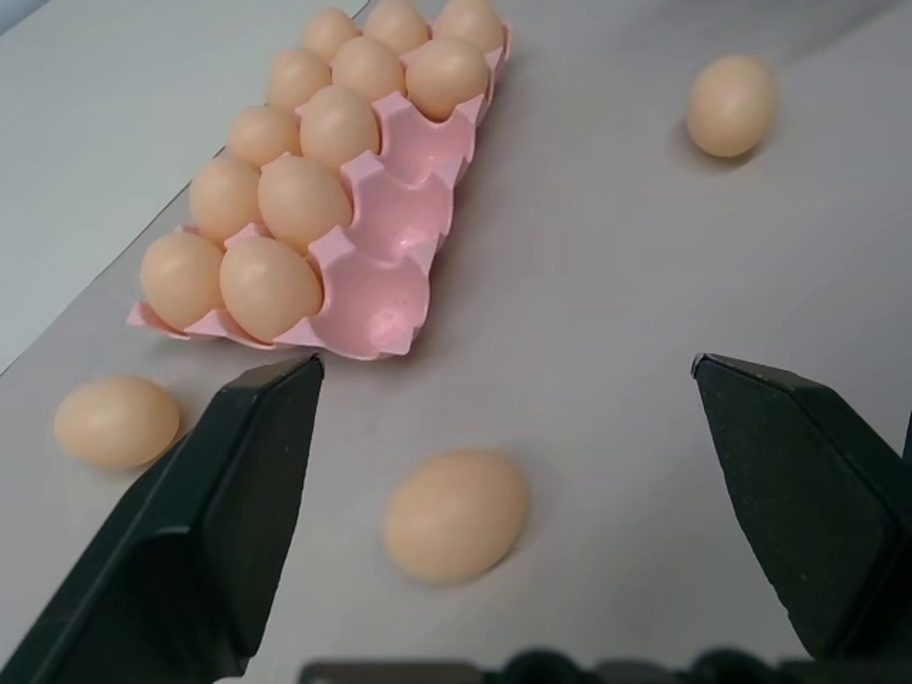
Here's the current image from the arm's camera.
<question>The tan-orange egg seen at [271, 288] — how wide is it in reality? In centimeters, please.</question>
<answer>Maybe 3.6 cm.</answer>
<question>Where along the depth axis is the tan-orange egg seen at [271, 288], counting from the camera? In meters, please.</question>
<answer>0.222 m, roughly.</answer>
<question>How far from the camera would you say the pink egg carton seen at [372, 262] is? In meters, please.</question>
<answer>Its depth is about 0.237 m.</answer>
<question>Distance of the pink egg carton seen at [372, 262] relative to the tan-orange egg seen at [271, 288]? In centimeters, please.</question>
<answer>I'd say 4.3 cm.</answer>
